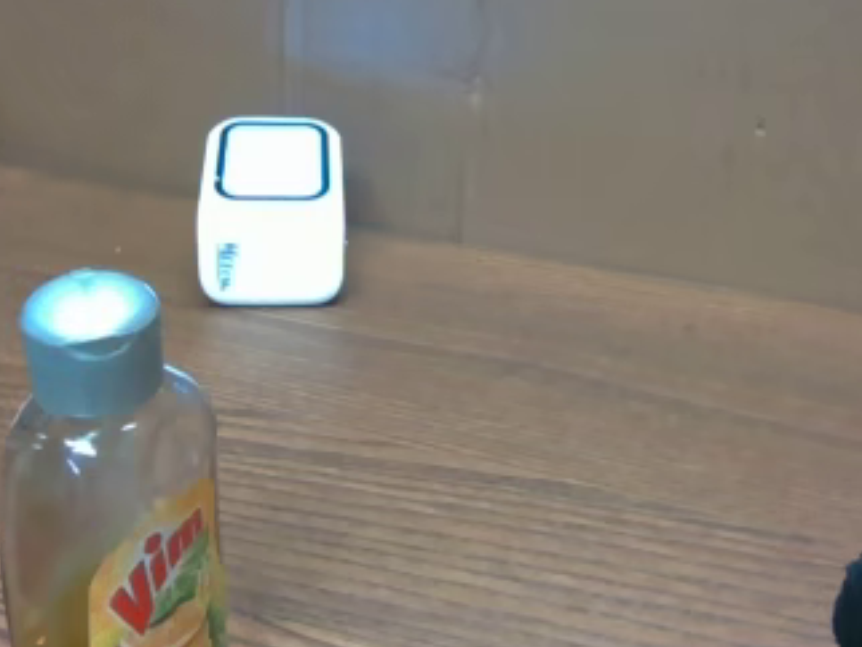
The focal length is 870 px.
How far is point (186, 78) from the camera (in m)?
0.682
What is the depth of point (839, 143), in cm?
55.5
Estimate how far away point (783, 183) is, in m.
0.574
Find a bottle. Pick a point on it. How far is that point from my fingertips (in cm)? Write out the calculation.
Where the fingertips would meet: pixel (424, 590), depth: about 9.5 cm
Bottle: pixel (108, 520), depth: about 21.3 cm
Ahead = object depth - fingertip depth = 21.3 - 9.5 = 11.8 cm
Right of the fingertips: about -7.8 cm
Down from the fingertips: about 2.6 cm
Total distance = sqrt(ahead^2 + right^2 + down^2) = sqrt(11.8^2 + (-7.8)^2 + 2.6^2) = 14.4 cm
